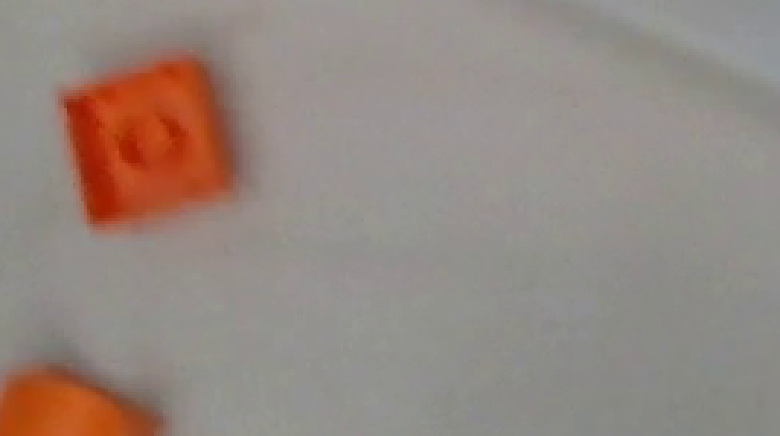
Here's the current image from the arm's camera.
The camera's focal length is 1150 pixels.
The real-world width of the orange brick at (149, 149) is close to 3.4 centimetres.
The orange brick at (149, 149) has a depth from the camera of 25.3 centimetres.
